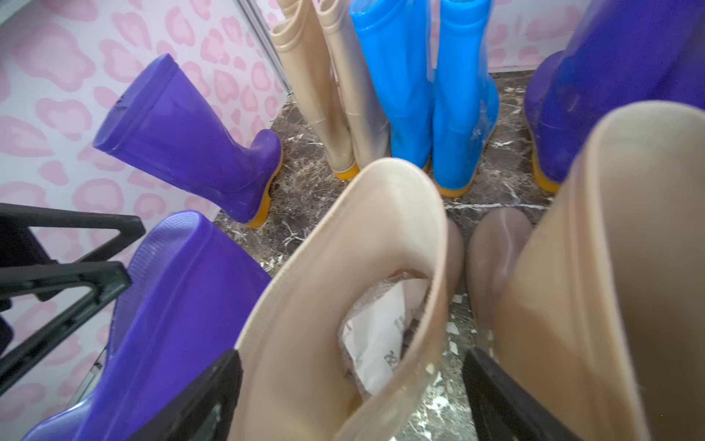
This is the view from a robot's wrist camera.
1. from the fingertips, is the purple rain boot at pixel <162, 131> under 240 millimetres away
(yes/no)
no
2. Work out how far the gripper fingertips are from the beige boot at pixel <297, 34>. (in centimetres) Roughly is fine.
about 30 centimetres
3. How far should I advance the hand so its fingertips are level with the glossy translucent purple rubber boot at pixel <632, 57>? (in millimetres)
about 156 millimetres
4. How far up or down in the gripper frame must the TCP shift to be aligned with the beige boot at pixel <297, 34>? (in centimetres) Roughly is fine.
14 centimetres up
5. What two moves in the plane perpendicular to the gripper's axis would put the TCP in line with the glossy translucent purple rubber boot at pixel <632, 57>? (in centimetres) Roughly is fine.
21 centimetres to the right; 11 centimetres up
